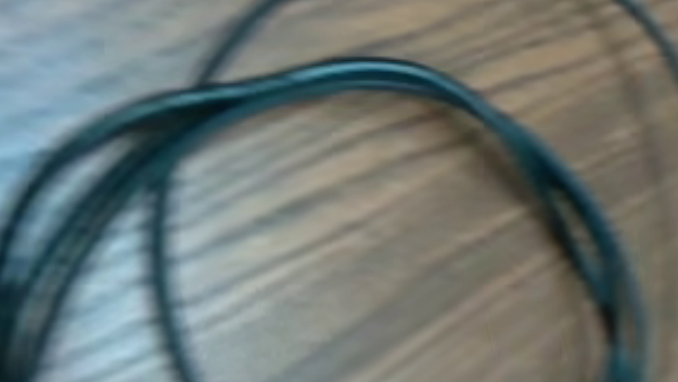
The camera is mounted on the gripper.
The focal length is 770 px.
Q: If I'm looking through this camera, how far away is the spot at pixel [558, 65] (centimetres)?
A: 24.3
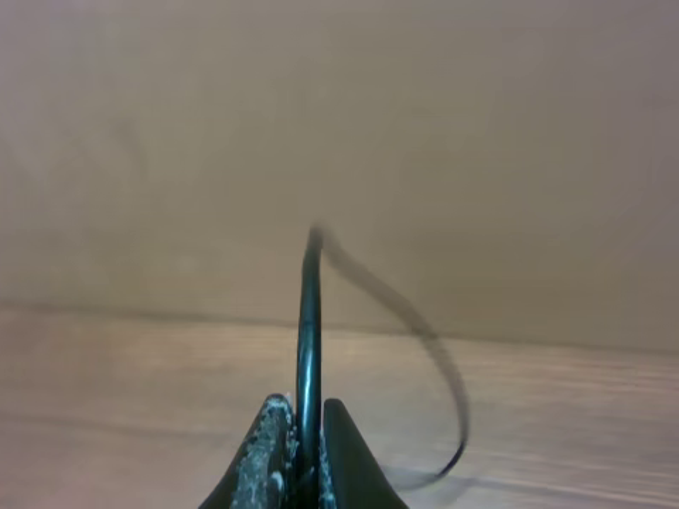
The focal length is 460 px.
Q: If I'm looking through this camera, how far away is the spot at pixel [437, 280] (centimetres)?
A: 53.0
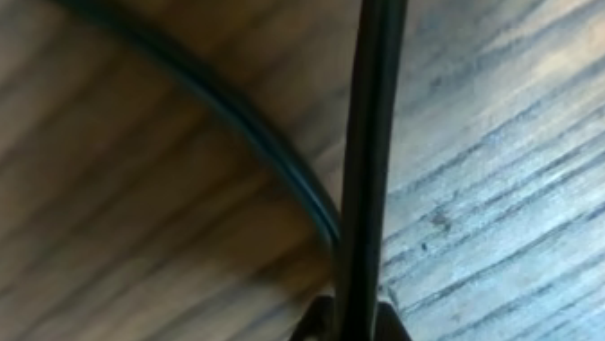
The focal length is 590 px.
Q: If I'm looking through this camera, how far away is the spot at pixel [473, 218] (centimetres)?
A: 9.9
